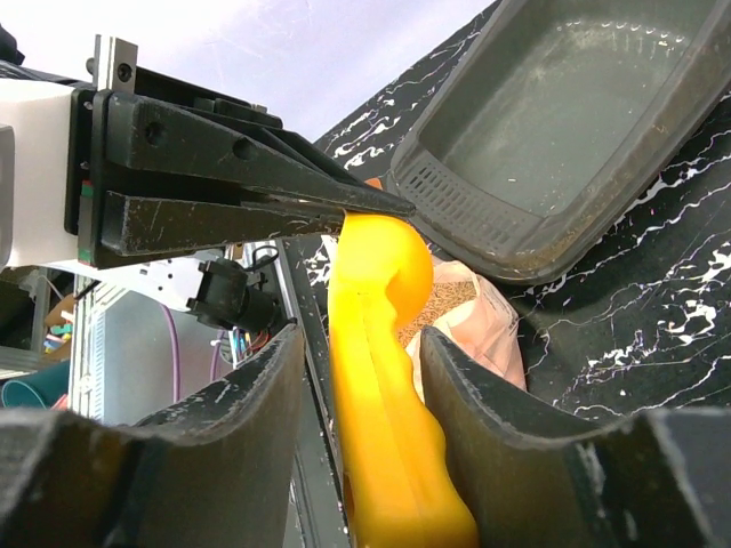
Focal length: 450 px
Depth to pixel (292, 304), please. Answer in inches. A rough figure will do.
27 in, roughly.
Please estimate how far pixel (292, 304) lies from pixel (579, 296). Answer in inches. A rough figure will do.
16 in or so.
How much more depth does pixel (579, 296) have than pixel (137, 131)? Answer in inches. A rough figure will do.
Something like 13 in.
Compute the depth of pixel (190, 380) in camera coordinates. Answer in inches. A rough figure will do.
I'd say 29 in.
Give me the depth of pixel (29, 219). Answer in inches. A rough figure will do.
Maybe 6 in.
